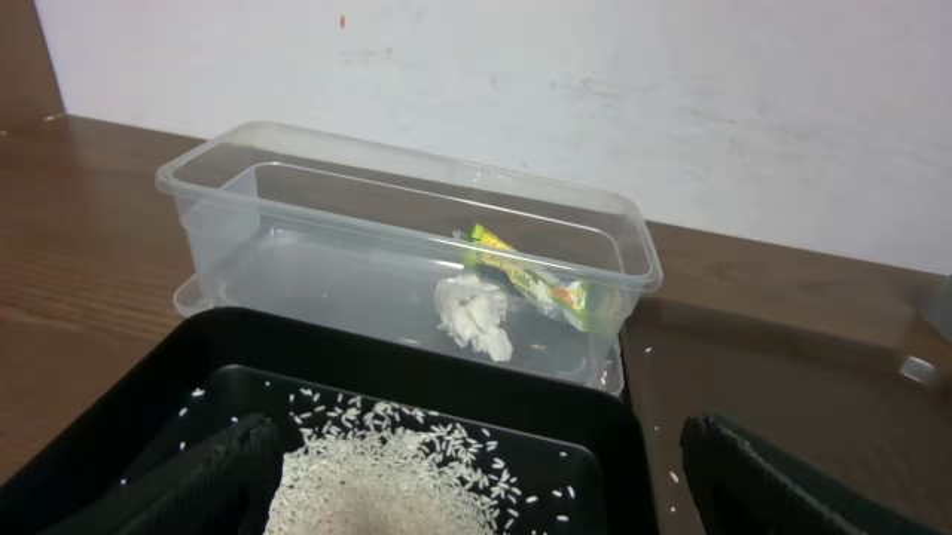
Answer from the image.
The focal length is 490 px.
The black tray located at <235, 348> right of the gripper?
no
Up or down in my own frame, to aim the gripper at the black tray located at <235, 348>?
down
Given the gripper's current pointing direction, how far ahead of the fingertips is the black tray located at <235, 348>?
17.7 centimetres
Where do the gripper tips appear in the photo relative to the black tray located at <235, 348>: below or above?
below
